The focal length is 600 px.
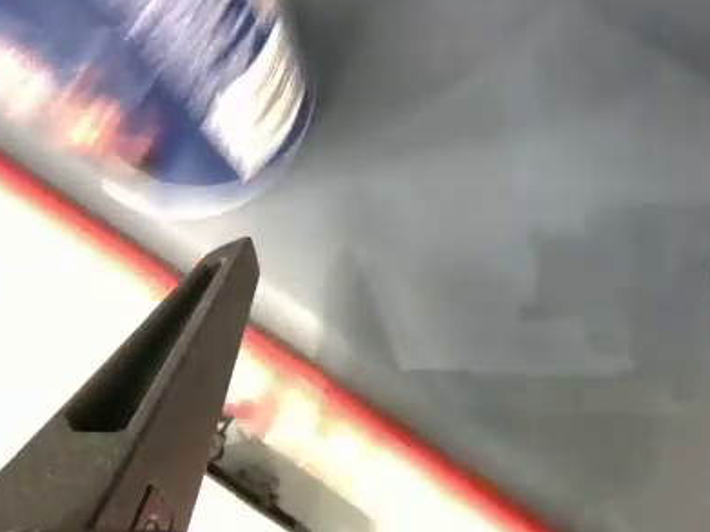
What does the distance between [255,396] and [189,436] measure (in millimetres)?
87

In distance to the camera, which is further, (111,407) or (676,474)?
(676,474)

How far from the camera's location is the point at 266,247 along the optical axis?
0.179 metres

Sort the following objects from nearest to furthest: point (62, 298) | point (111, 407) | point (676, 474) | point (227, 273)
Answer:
1. point (111, 407)
2. point (227, 273)
3. point (676, 474)
4. point (62, 298)

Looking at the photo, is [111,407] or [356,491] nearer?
[111,407]

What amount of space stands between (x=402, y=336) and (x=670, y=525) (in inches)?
3.55

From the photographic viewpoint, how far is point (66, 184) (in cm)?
19.0

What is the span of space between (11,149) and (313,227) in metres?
0.093

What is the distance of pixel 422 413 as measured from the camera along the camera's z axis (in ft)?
0.538

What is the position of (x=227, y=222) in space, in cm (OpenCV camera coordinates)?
(-3.6, -1.3, 18.4)

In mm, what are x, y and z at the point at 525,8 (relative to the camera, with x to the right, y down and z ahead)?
(56, -84, 189)

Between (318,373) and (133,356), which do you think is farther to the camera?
(318,373)

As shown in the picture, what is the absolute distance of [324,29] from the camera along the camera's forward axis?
196 mm

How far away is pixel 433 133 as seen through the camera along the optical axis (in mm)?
184

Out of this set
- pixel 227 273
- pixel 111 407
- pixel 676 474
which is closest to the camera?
pixel 111 407

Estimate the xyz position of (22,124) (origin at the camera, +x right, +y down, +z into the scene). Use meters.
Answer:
(-0.098, -0.042, 0.195)

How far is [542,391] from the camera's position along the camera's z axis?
6.39 inches

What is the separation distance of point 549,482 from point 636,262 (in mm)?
69

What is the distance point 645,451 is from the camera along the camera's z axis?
0.511 feet

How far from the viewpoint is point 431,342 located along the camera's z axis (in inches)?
6.63

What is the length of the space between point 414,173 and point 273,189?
0.140 ft

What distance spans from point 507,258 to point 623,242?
0.117ft

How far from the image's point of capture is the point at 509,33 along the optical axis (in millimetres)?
188
